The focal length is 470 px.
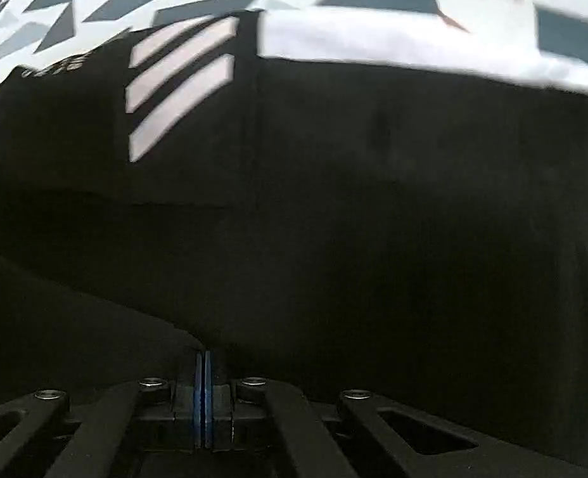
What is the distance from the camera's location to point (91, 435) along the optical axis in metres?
0.068

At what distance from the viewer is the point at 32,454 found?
62mm

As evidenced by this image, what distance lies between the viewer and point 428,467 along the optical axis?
6.4cm

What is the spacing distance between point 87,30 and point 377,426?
0.540 metres

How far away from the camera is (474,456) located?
0.219 feet

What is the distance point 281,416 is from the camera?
81 mm

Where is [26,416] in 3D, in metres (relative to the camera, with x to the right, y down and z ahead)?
(-0.046, 0.032, 0.070)

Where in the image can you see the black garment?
(288,216)

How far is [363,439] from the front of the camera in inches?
3.00

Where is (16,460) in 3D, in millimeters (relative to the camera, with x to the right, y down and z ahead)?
(-40, 34, 57)

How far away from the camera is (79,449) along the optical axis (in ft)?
0.206

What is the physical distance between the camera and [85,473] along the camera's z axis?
0.057 m
